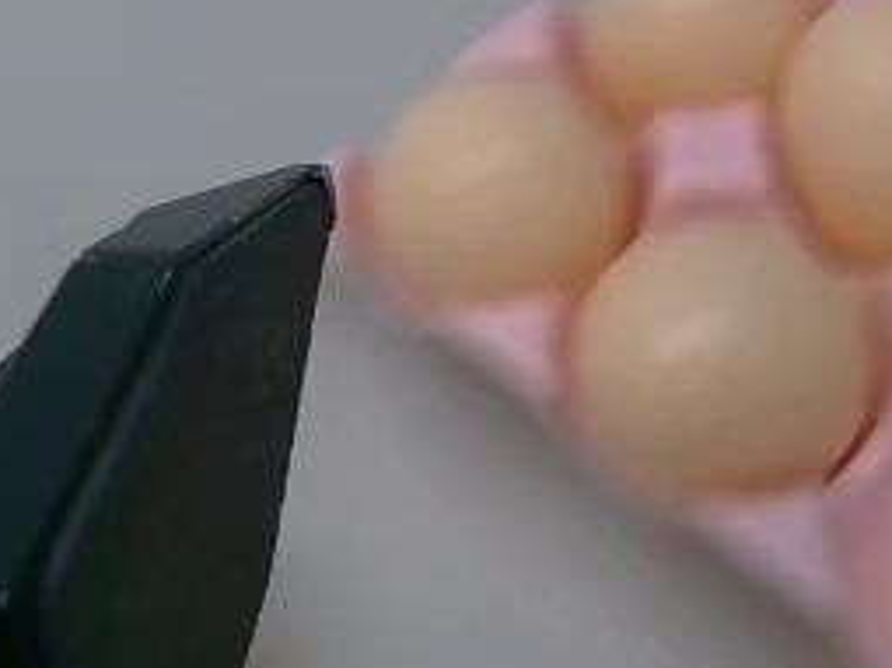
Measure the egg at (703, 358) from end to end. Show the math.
Physical size ≈ 3.9 cm
Opposite edges: (568, 358), (872, 358)
Size in pixels = 872 − 568 = 304 px
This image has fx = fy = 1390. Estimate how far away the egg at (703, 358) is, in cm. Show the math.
Distance from the camera = focal length × physical size ÷ size in pixels = 1390 × 3.9 ÷ 304 = 17.8 cm
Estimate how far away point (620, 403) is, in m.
0.164
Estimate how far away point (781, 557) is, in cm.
15.7
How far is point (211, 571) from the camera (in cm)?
7.7
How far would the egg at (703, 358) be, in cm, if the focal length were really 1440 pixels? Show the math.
Distance from the camera = focal length × physical size ÷ size in pixels = 1440 × 3.9 ÷ 304 = 18.5 cm
